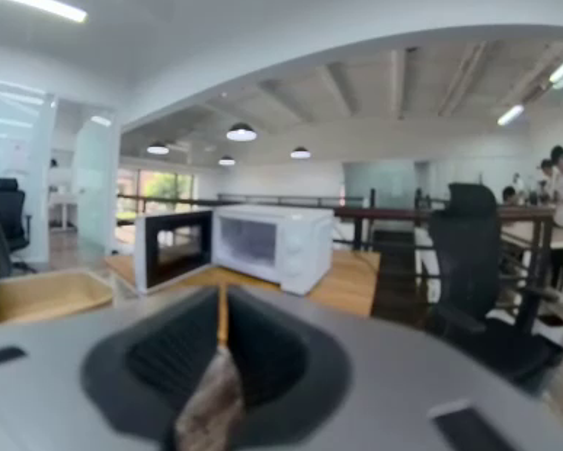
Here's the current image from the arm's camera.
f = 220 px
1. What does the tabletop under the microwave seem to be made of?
Wood, or a wood-look material
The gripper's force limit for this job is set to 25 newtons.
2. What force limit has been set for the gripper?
25 newtons
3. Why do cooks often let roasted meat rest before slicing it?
So it keeps more of its juices
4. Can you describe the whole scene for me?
A wide-angle view shows a white microwave with its door open on a wooden surface in a bright indoor workspace. Black office chairs stand to the sides, and a railing runs behind the microwave. Dome-shaped lamps hang from the ceiling, and people can be seen at the right edge.
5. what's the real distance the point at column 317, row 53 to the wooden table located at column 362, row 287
1.56 m
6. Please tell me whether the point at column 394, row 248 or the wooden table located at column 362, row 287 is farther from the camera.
The point at column 394, row 248
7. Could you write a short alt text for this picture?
A robot gripper's view of a white microwave with its door open in a bright office.
